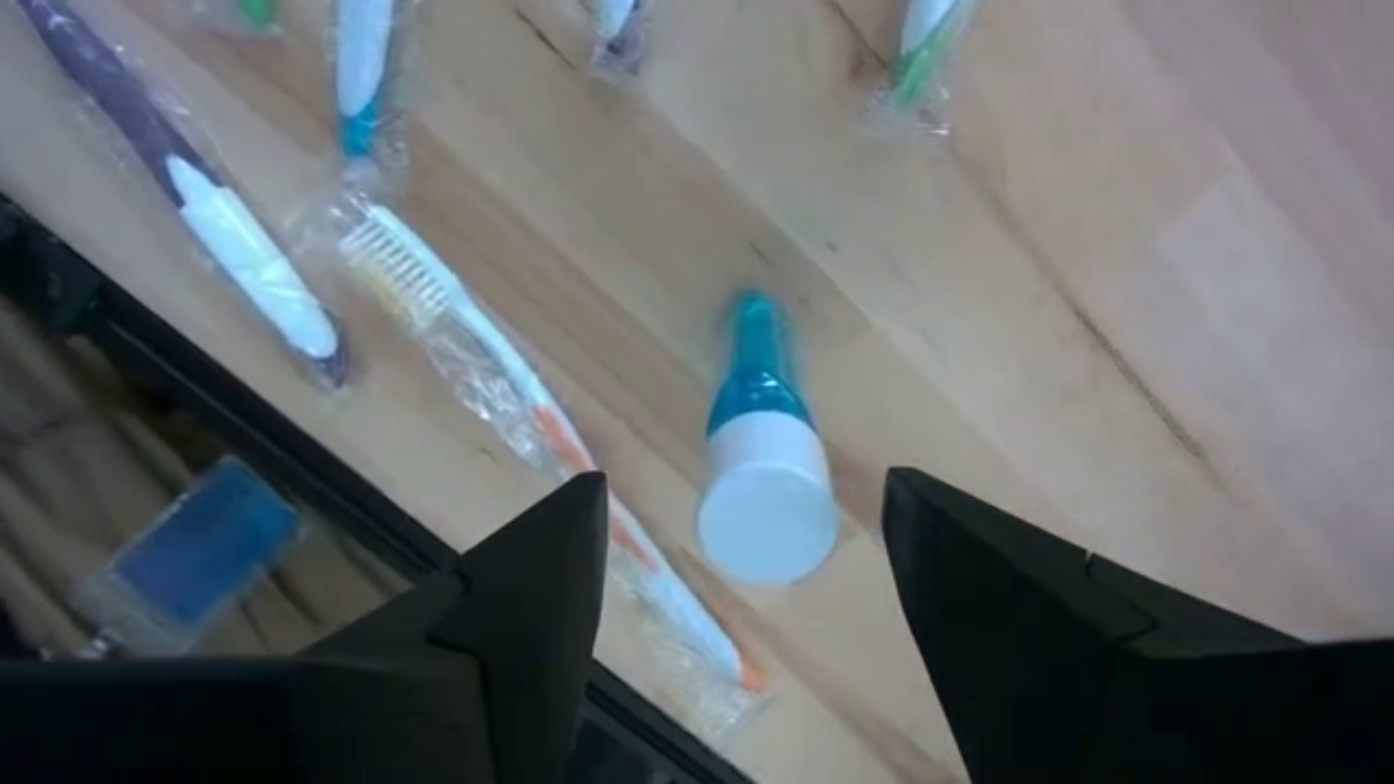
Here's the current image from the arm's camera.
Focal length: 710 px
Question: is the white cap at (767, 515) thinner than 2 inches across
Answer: Yep

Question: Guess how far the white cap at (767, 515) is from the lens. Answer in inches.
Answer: 4.4 inches

